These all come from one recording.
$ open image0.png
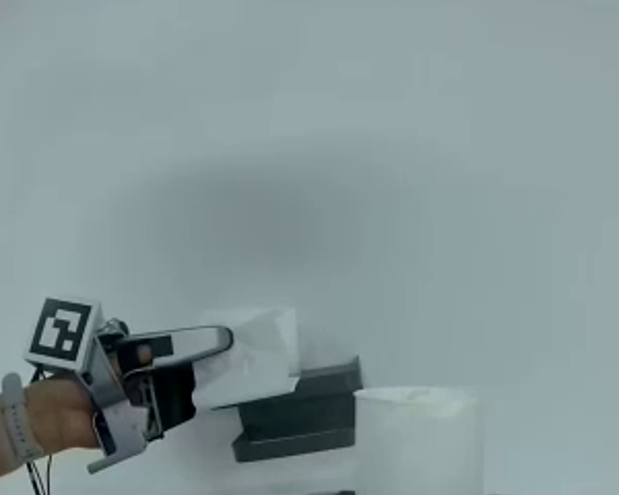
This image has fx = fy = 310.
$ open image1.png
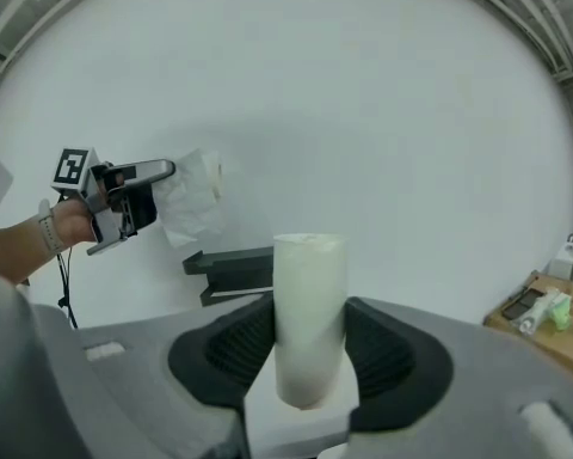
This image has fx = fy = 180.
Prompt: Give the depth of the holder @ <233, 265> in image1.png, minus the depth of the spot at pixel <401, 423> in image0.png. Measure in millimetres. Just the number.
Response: 220

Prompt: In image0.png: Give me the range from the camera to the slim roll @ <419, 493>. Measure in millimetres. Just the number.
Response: 66

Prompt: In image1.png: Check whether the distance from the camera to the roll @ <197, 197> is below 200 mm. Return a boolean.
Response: false

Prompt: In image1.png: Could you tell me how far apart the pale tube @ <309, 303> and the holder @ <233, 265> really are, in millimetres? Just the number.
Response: 225

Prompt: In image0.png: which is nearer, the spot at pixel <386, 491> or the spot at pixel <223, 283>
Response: spot at pixel <386, 491>

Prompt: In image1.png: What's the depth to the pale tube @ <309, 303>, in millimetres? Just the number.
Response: 94

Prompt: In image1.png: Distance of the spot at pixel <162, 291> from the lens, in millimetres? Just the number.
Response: 390

